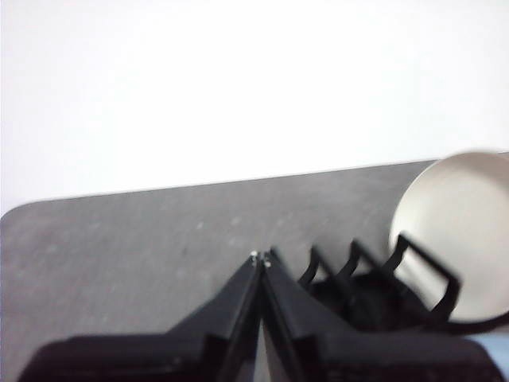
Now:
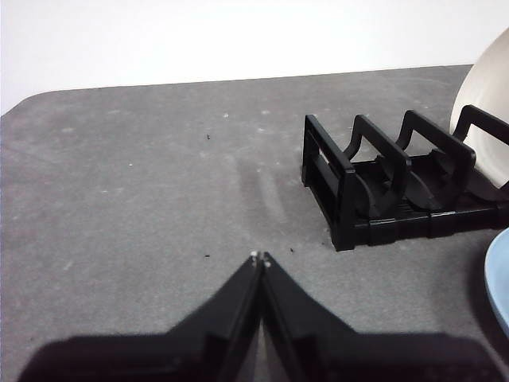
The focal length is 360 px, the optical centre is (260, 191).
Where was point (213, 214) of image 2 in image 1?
hidden
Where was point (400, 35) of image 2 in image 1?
[349, 141]
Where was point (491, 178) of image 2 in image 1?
[424, 300]
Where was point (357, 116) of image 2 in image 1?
[312, 246]
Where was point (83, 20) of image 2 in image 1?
[68, 139]
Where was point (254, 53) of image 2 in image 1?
[224, 161]
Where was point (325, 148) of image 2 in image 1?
hidden
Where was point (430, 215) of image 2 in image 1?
hidden
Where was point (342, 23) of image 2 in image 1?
[299, 134]
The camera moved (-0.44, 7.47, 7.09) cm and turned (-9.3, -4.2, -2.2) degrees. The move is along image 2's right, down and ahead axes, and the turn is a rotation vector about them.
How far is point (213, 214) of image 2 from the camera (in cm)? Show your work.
Same point in image 1: hidden, so can't triangulate
Depth ≈ 35.6 cm
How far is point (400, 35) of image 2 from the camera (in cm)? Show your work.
Same point in image 1: (349, 141)
Lens distortion: small
Corrected for the turn = (349, 141) rotated by (9.3, 4.2, 2.2) degrees = (385, 82)
Shift in y = 82 - 35 = 47 px
Pixels from centre = 82 - 191 = -109 px
Depth = (focal length · move down - pixels from centre · move ahead) / shift = (360 · 7.47 - (-109) · 7.09) / 47 = (2689.2 - (-772.81)) / 47 = 3462.01 / 47 = 73.7 cm
